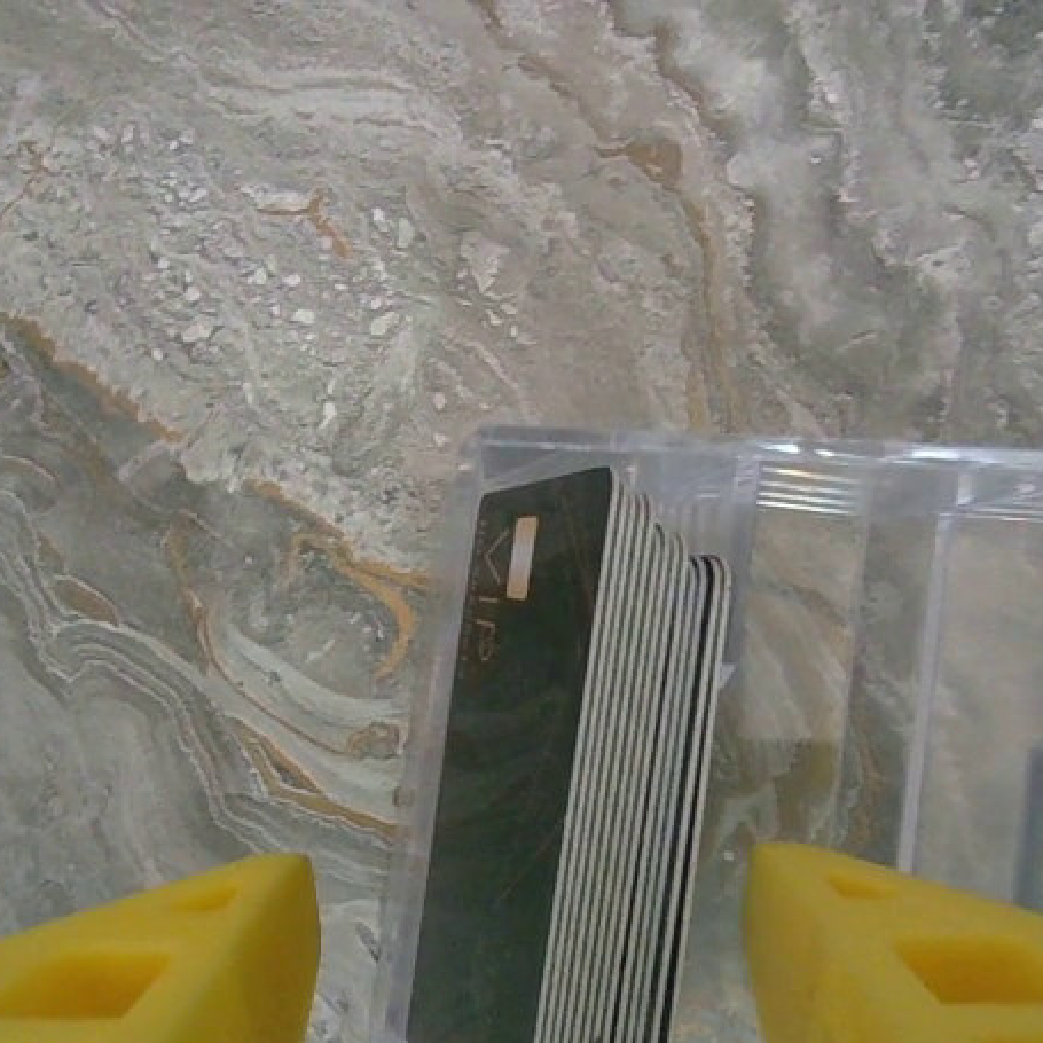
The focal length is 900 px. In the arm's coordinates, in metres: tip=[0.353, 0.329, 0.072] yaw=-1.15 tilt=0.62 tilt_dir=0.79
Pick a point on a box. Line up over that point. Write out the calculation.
Box: pixel (989, 654)
Where the gripper would land: (612, 812)
Offset right in the picture ~ 0.057 m
Offset up in the picture ~ 0.024 m
Picture right, in the arm's axes = (cos(yaw), sin(yaw)) = (cos(-1.15), sin(-1.15)) = (0.408, -0.913)
Picture up, in the arm's axes = (-sin(yaw), cos(yaw)) = (0.913, 0.408)
Move = offset right * picture right + offset up * picture up = 0.057 * (0.408, -0.913) + 0.024 * (0.913, 0.408) = (0.045, -0.042) m
Target = tip + move = (0.353, 0.329) + (0.045, -0.042) = (0.398, 0.287) m
Length of the move = sqrt(0.045**2 + (-0.042)**2) = 0.062 m
Lined up already (within 0.02 m)? 0.062 >= 0.02, so no
